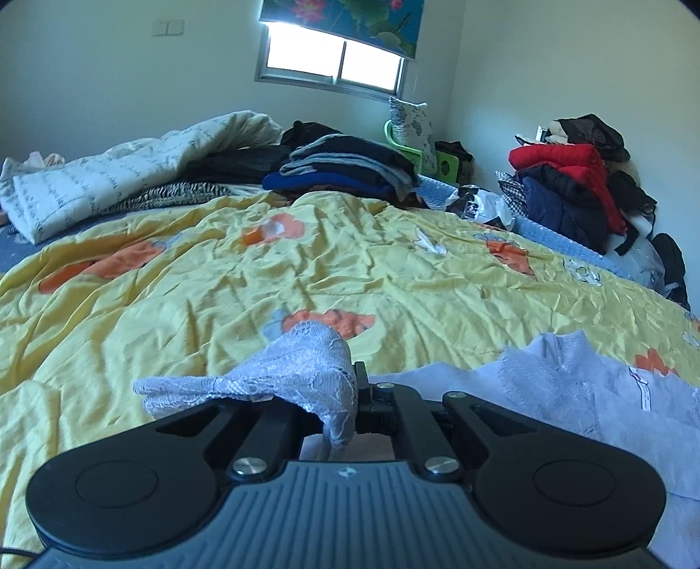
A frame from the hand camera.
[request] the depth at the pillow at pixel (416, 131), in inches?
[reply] 75.1 inches
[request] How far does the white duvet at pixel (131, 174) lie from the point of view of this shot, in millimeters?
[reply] 584 millimeters
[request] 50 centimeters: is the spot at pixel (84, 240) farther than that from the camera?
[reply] no
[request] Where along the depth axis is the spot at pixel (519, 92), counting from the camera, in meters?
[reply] 1.838 meters
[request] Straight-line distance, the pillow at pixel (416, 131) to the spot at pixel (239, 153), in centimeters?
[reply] 151.8 centimeters
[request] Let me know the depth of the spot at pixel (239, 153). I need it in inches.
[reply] 29.9 inches
